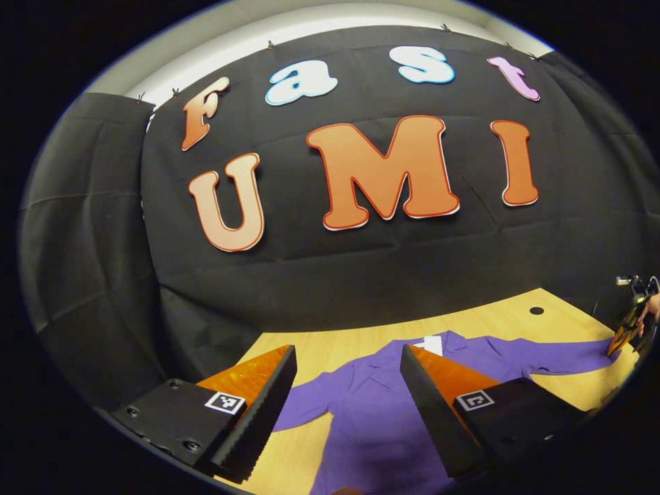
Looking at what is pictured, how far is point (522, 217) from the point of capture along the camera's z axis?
1.626 ft

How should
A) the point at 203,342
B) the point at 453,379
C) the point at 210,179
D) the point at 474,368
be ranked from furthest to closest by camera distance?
the point at 203,342 → the point at 210,179 → the point at 474,368 → the point at 453,379

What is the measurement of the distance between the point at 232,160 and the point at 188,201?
262mm

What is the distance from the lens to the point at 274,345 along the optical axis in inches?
28.83

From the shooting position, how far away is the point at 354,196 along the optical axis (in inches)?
22.62

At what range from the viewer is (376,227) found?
606 millimetres

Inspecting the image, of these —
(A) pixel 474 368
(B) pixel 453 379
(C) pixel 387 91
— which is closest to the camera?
(B) pixel 453 379

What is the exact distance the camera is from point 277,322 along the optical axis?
797 millimetres

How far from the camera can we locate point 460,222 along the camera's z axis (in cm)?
54.4

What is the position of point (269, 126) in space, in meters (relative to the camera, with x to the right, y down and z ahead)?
(-0.196, -0.427, 0.573)

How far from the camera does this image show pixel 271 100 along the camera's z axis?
54.8 centimetres

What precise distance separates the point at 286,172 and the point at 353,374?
2.205 ft

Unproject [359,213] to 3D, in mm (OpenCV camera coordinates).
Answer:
(81, -105, 587)

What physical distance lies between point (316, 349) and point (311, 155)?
0.697 meters

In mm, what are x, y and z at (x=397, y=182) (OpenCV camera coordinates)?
(175, -194, 533)

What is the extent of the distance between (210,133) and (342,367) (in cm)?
98.2

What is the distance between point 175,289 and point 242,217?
1.809 feet

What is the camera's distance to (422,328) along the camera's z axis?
0.657 metres

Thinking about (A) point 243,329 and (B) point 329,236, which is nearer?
(B) point 329,236

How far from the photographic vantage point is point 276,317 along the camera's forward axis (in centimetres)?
78.7

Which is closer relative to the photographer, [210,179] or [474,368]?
[474,368]

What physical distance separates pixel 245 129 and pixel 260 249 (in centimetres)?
46.6

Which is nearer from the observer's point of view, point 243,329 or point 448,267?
point 448,267
